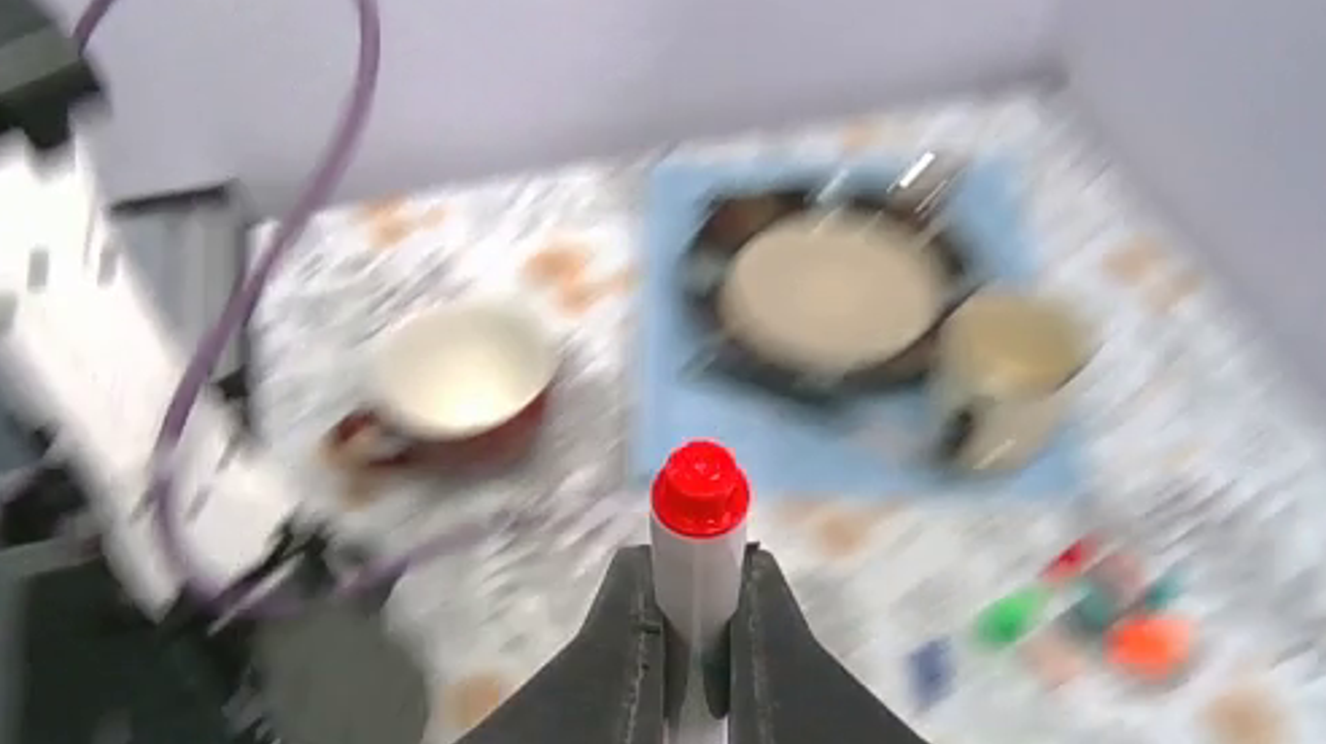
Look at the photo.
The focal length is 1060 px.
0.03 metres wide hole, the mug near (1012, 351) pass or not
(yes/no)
No.

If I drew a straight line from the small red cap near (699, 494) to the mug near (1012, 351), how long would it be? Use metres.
Approximately 0.587 metres.

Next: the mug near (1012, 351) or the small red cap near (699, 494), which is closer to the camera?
The small red cap.

